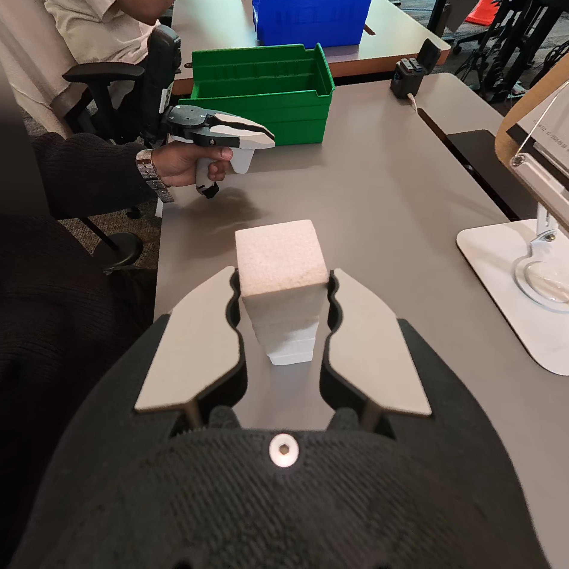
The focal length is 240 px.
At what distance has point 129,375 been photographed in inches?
2.74

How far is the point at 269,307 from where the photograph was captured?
0.144 metres

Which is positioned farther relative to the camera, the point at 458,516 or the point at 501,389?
the point at 501,389

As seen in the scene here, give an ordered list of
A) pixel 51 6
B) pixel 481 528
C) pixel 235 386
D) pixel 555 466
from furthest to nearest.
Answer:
pixel 51 6
pixel 555 466
pixel 235 386
pixel 481 528

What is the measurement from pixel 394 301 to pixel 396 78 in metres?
0.609

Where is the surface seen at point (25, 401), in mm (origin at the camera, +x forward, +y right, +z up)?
(245, -261, -118)

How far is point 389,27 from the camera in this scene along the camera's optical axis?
2.380ft

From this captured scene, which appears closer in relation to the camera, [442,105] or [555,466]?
[555,466]

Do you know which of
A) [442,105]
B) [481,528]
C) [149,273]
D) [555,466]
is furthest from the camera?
[442,105]

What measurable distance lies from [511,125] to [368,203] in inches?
7.60

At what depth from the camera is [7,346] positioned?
23.8 cm

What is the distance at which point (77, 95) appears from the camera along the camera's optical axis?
884 mm

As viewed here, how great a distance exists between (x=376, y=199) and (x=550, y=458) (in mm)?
395

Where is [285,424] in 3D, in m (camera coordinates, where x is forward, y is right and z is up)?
(0.270, 0.001, -0.156)

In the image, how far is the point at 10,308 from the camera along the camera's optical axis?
9.98 inches

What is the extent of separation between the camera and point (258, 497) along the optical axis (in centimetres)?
4.4

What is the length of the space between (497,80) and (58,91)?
111.07 inches

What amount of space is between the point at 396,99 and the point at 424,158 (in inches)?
9.30

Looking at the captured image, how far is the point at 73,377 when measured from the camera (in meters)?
0.285

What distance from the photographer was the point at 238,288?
0.418 feet

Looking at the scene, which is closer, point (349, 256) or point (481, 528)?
point (481, 528)

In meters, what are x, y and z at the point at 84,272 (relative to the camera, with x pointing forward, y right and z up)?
(0.336, -0.277, 0.017)

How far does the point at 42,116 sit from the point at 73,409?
1064 millimetres
